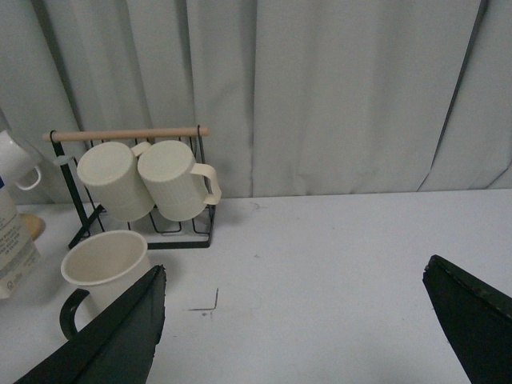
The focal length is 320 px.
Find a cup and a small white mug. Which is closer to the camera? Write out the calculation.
Cup: pixel (170, 171), depth ≈ 41.2 cm
Small white mug: pixel (18, 160), depth ≈ 48.1 cm
Depths: 41.2 < 48.1
Answer: cup
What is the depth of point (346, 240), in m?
0.523
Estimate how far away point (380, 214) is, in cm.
58.4
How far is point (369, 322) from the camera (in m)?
0.387
